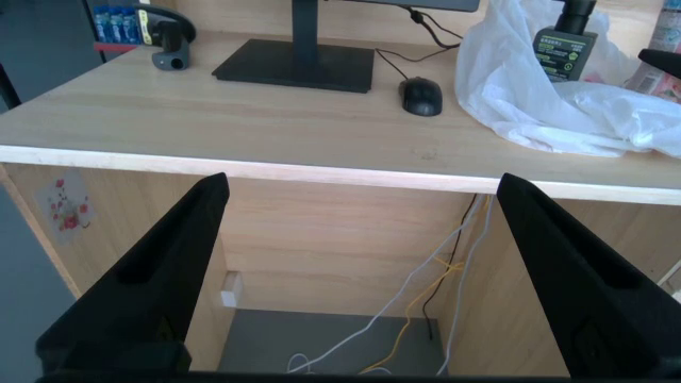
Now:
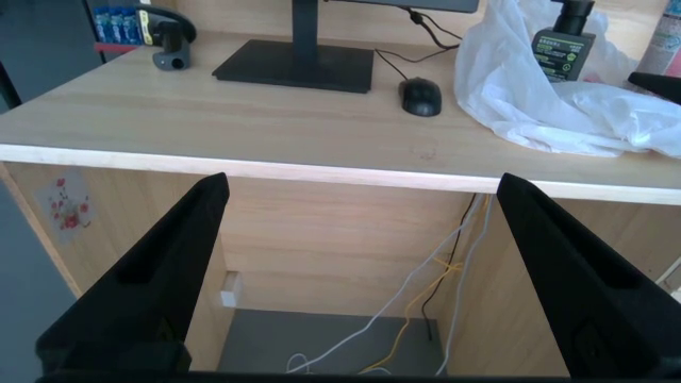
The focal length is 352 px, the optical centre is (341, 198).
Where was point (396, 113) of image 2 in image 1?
[397, 113]
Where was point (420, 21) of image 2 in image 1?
[421, 20]
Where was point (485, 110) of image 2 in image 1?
[486, 110]
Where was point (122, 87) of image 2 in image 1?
[122, 87]
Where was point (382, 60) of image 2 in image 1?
[382, 59]
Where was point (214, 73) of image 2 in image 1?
[214, 73]
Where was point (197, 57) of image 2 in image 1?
[196, 57]
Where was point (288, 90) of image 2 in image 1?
[288, 90]
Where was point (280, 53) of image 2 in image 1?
[280, 53]
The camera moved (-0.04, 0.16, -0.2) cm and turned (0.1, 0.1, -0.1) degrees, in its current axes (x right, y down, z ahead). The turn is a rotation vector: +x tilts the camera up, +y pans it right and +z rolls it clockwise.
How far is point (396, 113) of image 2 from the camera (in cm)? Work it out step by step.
In image 1: (397, 113)
Lens distortion: small
With the camera's turn undone = (397, 113) rotated by (-0.1, -0.1, 0.1) degrees = (396, 114)
Parallax in y = 114 − 113 = 1 px, too small to triangulate
Depth ≈ 45.1 cm
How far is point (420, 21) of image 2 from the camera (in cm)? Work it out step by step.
In image 1: (421, 20)
Lens distortion: small
With the camera's turn undone = (421, 20) rotated by (-0.1, -0.1, 0.1) degrees = (421, 21)
Parallax in x = 421 − 420 = 1 px, too small to triangulate
Depth ≈ 54.8 cm
